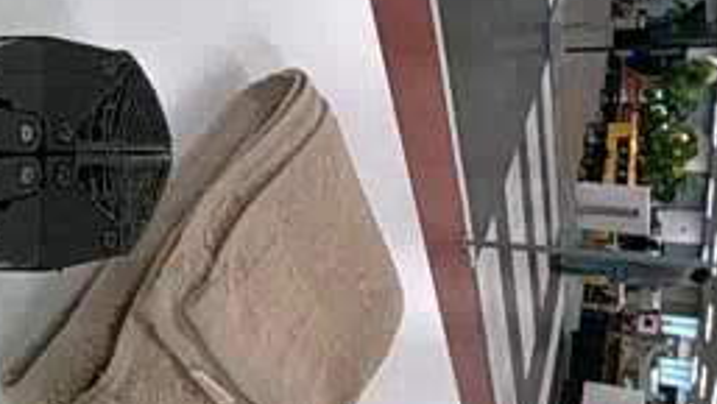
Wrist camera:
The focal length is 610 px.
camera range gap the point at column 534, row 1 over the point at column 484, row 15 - 1.63 metres
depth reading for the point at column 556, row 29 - 6.40 metres
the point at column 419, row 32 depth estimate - 2.88 metres
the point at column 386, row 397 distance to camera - 0.55 metres
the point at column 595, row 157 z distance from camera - 8.72 metres
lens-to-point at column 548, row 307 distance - 6.84 metres
